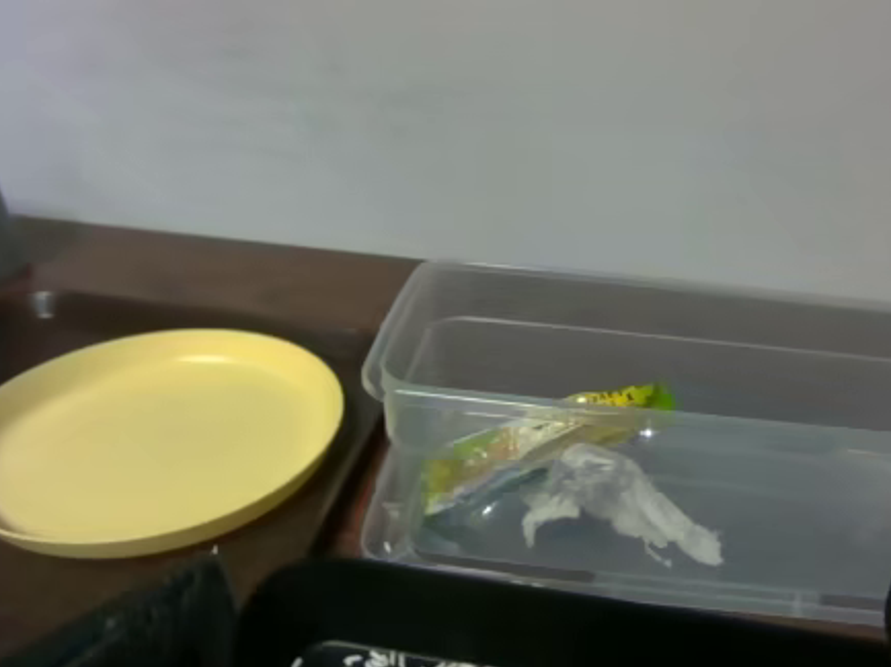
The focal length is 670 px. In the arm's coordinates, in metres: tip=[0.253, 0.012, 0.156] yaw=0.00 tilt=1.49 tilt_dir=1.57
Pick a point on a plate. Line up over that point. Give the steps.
Plate: at (142, 436)
Spot straight below the gripper: below the picture
Offset right in the picture ≈ -0.212 m
Offset up in the picture ≈ 0.228 m
Picture right, in the arm's axes = (cos(yaw), sin(yaw)) = (cos(0.00), sin(0.00)) = (1.000, 0.000)
Picture up, in the arm's axes = (-sin(yaw), cos(yaw)) = (0.000, 1.000)
Move = offset right × picture right + offset up × picture up = -0.212 × (1.000, 0.000) + 0.228 × (0.000, 1.000) = (-0.212, 0.228) m
Target = tip + move = (0.253, 0.012) + (-0.212, 0.228) = (0.041, 0.240) m
Length of the move = √((-0.212)² + 0.228²) = 0.311 m
Lined up already (within 0.02 m)? 0.311 ≥ 0.02, so no
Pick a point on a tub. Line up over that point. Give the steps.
Tub: at (717, 312)
Spot straight below the gripper: below the picture
Offset right in the picture ≈ 0.096 m
Offset up in the picture ≈ 0.267 m
Picture right, in the arm's axes = (cos(yaw), sin(yaw)) = (cos(0.00), sin(0.00)) = (1.000, 0.000)
Picture up, in the arm's axes = (-sin(yaw), cos(yaw)) = (0.000, 1.000)
Move = offset right × picture right + offset up × picture up = 0.096 × (1.000, 0.000) + 0.267 × (0.000, 1.000) = (0.096, 0.267) m
Target = tip + move = (0.253, 0.012) + (0.096, 0.267) = (0.349, 0.279) m
Length of the move = √(0.096² + 0.267²) = 0.284 m
Lined up already (within 0.02 m)? 0.284 ≥ 0.02, so no
